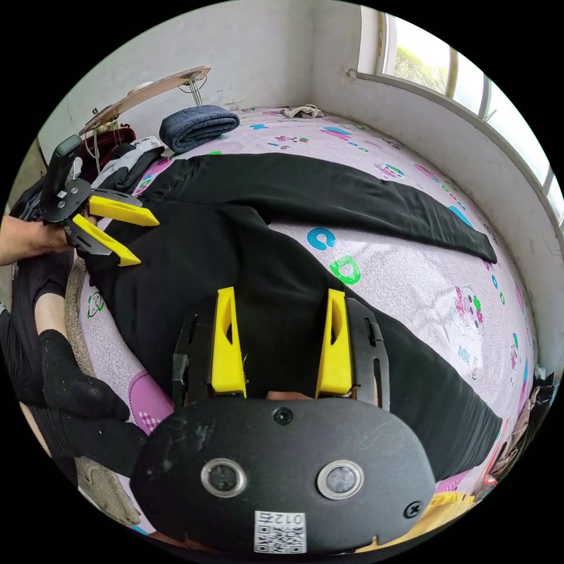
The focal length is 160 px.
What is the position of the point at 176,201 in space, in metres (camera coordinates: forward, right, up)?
(0.591, -0.482, 0.389)

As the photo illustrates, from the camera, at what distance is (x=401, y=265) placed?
1.765 ft

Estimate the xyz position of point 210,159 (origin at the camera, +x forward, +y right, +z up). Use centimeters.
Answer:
(78.3, -45.6, 80.1)

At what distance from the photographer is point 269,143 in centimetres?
99.3

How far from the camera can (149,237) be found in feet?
1.639

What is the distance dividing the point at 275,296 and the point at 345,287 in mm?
187

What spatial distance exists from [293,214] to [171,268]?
460mm

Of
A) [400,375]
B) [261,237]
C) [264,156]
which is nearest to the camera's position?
[400,375]

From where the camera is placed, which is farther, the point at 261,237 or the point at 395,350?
the point at 261,237

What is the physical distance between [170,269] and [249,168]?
626 millimetres

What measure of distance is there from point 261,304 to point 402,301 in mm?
461

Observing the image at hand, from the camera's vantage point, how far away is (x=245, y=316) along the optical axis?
39.7 cm

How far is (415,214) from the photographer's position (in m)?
0.616

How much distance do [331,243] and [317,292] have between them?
23.7 cm

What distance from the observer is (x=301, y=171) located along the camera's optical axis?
2.248ft

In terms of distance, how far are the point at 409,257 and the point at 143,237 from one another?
1.087 meters

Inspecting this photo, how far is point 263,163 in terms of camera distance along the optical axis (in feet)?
2.353

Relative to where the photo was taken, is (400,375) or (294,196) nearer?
(400,375)

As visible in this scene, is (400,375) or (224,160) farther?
(224,160)

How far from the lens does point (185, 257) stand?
1.507 ft

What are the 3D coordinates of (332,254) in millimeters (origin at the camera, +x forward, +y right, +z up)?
(544, 167, 116)

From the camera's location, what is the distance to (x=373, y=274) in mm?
517

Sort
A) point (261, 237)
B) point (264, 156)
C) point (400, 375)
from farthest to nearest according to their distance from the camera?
point (264, 156)
point (261, 237)
point (400, 375)
